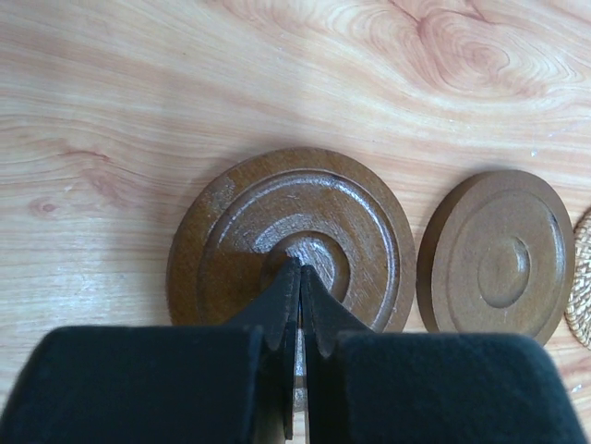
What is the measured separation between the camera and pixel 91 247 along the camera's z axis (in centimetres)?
12.7

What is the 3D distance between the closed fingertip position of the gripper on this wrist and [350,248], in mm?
25

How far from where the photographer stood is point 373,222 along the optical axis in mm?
158

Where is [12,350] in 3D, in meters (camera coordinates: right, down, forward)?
(-0.097, 0.042, 0.120)

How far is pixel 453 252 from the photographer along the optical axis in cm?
17.9

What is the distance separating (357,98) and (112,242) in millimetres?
118

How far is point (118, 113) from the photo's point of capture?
0.417 ft

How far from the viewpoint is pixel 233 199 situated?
0.134 meters

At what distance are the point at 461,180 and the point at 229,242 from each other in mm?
127

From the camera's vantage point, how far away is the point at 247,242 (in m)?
0.139

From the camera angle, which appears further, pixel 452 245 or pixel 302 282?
pixel 452 245

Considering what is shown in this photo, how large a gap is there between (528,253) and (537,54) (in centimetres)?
11.4

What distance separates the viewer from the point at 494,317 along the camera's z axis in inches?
7.67

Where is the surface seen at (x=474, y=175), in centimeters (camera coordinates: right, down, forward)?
(9.3, -2.7, 19.2)

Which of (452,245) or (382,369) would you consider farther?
(452,245)

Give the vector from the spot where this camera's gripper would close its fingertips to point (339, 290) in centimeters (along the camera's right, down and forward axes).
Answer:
(1.7, 1.0, 0.8)

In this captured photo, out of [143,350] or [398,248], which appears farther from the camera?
[398,248]

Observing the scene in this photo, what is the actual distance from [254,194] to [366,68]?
80mm

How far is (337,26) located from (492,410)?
0.163m

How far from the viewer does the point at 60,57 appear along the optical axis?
119 millimetres

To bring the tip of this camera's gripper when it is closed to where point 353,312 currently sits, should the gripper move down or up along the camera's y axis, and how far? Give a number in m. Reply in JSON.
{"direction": "down", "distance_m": 0.020}

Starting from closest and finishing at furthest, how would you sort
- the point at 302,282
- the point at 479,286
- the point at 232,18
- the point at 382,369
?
the point at 382,369
the point at 302,282
the point at 232,18
the point at 479,286

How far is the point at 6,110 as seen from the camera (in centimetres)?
11.5

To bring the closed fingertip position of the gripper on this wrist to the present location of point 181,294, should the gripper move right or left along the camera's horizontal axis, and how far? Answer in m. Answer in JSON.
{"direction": "left", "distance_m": 0.043}

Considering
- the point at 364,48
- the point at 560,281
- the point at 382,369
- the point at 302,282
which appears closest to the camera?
the point at 382,369

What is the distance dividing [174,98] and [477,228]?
0.155 metres

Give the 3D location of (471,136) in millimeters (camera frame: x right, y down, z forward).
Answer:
(90, -47, 190)
